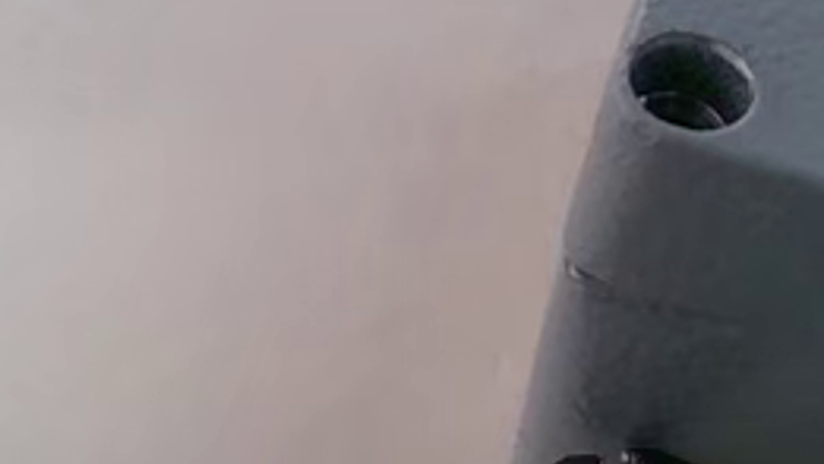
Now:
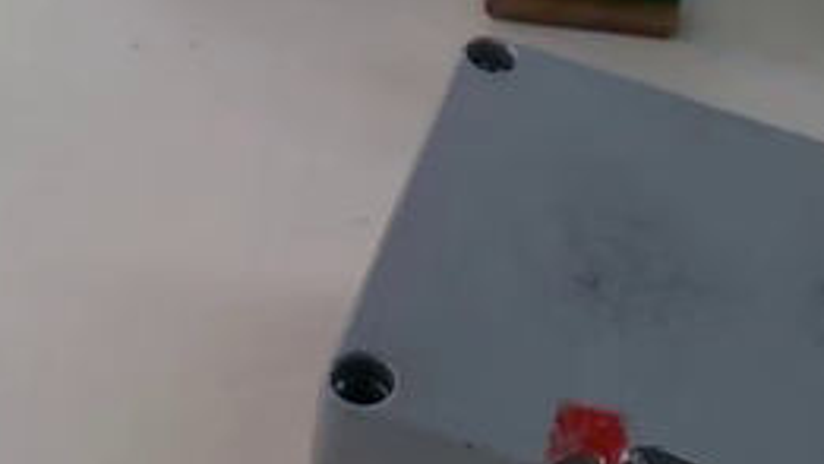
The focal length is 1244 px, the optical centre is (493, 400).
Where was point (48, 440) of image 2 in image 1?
[142, 229]
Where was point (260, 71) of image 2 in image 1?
out of view
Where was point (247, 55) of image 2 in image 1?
out of view
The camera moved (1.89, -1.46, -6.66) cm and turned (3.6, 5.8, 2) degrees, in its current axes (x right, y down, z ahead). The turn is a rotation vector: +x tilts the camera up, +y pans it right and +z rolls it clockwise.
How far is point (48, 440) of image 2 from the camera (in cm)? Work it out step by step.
Match in image 1: (142, 229)
Lens distortion: small
Corrected for the turn = (142, 229) rotated by (-3.6, -5.8, -2) degrees = (0, 318)
Shift in y = 318 − 440 = -122 px
Pixels from centre = 318 − 400 = -82 px
Depth = (focal length × move down − pixels from centre × move ahead) ÷ shift = (1244 × (-1.46) − (-82) × (-6.66)) ÷ (-122) = (-1816.24 − 546.12) ÷ (-122) = -2362.36 ÷ (-122) = 19.4 cm
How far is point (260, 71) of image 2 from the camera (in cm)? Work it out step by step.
Match in image 1: out of view, so can't triangulate
Depth by eye ≈ 25.1 cm
